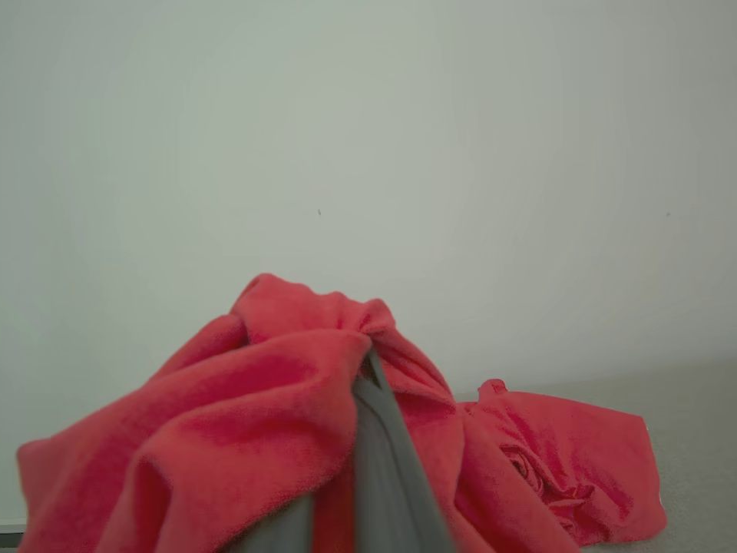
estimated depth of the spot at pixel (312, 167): 0.555 metres
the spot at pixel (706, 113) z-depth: 0.588 metres
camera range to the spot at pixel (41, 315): 0.552 metres
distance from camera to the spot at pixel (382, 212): 0.580 metres
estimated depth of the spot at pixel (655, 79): 0.572 metres
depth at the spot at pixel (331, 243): 0.582 metres
